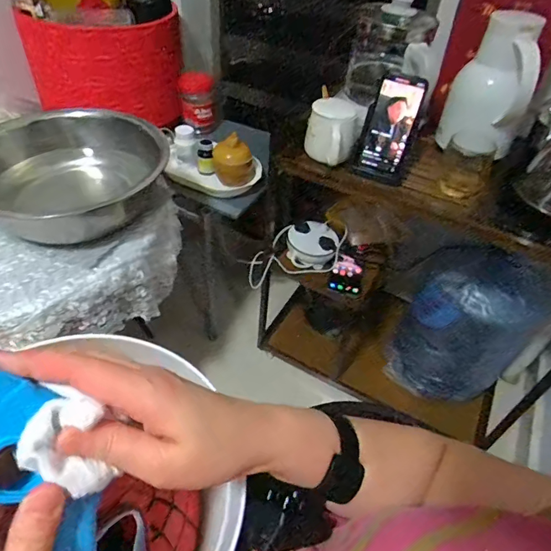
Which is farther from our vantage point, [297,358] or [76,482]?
[297,358]

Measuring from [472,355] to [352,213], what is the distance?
0.498 meters

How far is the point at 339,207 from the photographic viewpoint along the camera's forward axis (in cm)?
100.6

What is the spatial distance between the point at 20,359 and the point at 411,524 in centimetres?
24.5

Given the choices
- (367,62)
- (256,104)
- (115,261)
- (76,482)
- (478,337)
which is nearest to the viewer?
(76,482)

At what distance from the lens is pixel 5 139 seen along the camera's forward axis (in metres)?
0.736

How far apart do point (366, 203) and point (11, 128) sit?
687 millimetres

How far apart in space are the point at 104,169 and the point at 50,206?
12.2 centimetres

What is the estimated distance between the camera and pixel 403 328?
1.154 metres

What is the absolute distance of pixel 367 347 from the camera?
1.278 metres

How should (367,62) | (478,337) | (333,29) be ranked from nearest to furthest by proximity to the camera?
(367,62), (478,337), (333,29)

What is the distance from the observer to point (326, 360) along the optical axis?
1.243 meters

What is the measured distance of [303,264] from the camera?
1059mm

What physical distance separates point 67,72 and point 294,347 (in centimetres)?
91.7

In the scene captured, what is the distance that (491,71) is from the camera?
75.0cm

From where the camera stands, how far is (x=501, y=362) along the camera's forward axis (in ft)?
3.604

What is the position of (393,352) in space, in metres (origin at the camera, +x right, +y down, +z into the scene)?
(0.341, 0.224, 1.243)

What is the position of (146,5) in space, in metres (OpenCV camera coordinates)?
(-0.327, -0.688, 1.092)

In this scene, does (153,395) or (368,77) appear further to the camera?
(368,77)

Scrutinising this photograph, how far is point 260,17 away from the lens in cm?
135.0

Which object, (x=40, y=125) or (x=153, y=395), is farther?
(x=40, y=125)

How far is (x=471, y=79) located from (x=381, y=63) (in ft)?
0.588

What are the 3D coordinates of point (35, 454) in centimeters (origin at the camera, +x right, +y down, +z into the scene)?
(-12.0, 9.0, 21.5)
